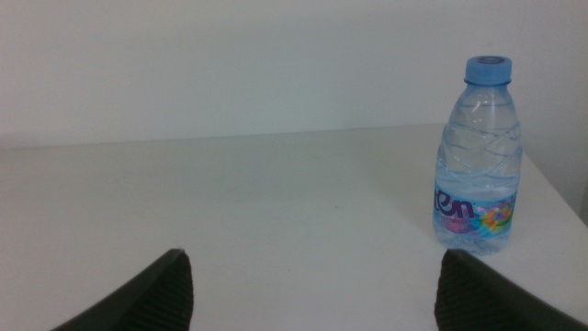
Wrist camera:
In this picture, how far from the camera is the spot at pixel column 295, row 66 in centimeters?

around 59.8 cm

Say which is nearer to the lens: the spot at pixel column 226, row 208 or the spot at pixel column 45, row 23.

the spot at pixel column 226, row 208

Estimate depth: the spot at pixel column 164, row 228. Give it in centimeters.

around 44.2 cm

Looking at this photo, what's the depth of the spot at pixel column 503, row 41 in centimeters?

around 56.5 cm

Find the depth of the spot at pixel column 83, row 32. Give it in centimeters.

around 59.6 cm

